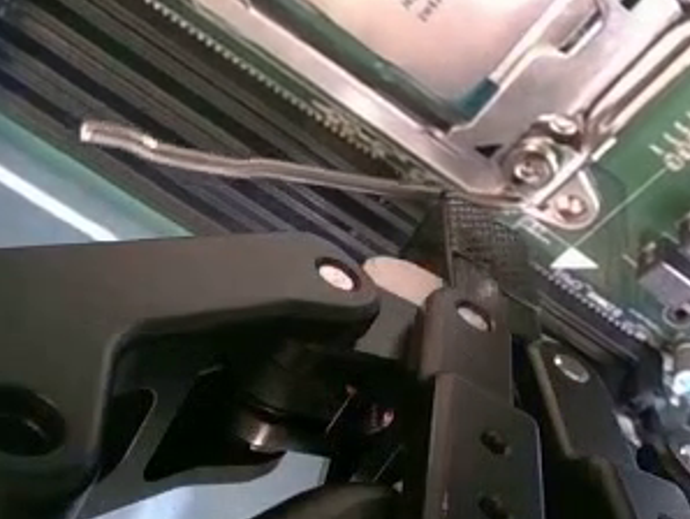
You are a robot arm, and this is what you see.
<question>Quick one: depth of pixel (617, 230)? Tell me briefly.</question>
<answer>It's 15.9 cm away.</answer>
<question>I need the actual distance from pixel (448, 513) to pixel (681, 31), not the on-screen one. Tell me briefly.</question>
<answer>Best guess: 8.4 cm.</answer>
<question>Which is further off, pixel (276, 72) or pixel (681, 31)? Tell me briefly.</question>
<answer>Pixel (276, 72) is further.</answer>
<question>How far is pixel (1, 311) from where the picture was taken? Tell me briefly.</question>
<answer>The camera is 8.1 cm from pixel (1, 311).</answer>
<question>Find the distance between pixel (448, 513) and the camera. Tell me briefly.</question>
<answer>7.8 cm or so.</answer>
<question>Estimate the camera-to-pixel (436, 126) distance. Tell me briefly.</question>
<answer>Approximately 15.1 cm.</answer>
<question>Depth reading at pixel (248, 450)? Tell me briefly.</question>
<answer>Depth: 10.6 cm.</answer>
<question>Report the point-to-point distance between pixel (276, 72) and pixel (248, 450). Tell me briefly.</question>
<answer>The distance is about 7.3 cm.</answer>
